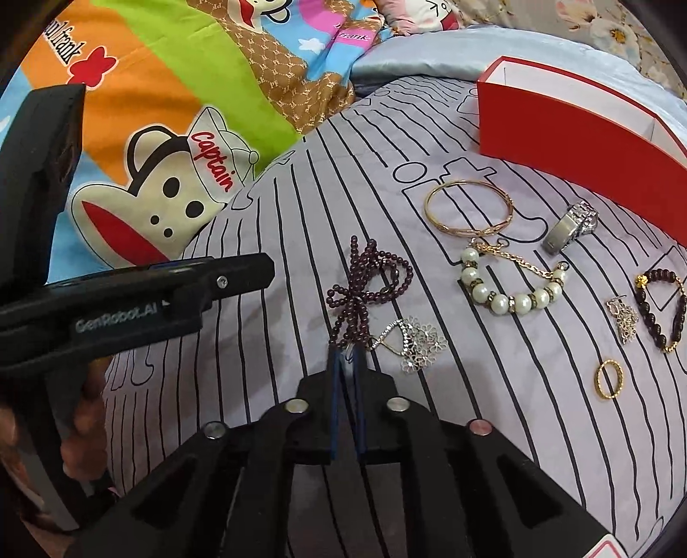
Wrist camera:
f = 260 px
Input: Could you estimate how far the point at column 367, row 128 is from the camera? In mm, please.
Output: 243 mm
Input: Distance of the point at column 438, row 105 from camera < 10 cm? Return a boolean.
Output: false
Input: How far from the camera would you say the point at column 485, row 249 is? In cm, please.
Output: 13.2 cm
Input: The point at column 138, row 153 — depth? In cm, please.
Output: 18.0 cm
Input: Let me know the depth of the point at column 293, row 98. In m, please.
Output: 0.379 m
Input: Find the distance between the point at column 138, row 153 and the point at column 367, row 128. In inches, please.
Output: 9.5 in
